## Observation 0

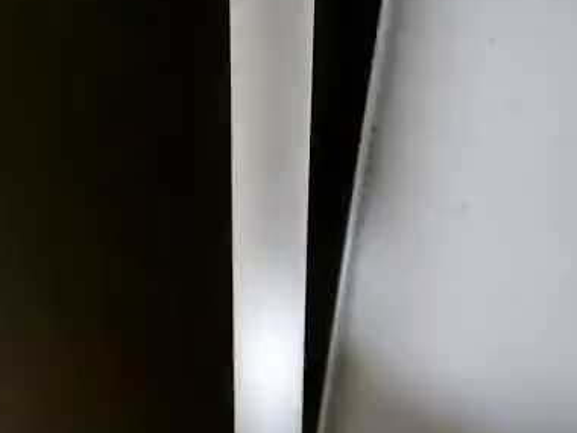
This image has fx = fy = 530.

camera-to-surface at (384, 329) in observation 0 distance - 79 mm
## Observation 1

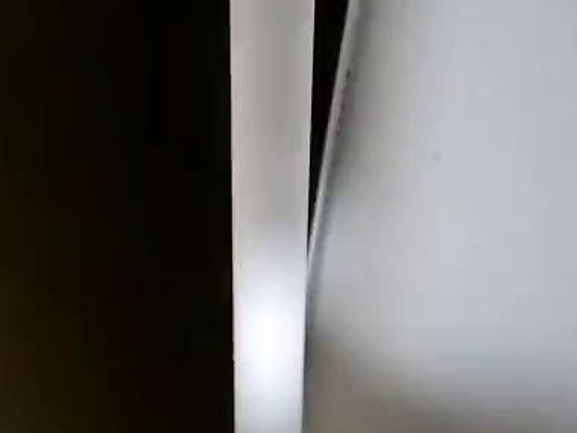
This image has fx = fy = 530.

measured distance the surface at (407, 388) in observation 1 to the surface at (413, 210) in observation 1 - 26 mm
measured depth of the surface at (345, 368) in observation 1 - 83 mm
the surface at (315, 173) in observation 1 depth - 75 mm
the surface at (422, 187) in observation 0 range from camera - 72 mm
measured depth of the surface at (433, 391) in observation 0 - 78 mm
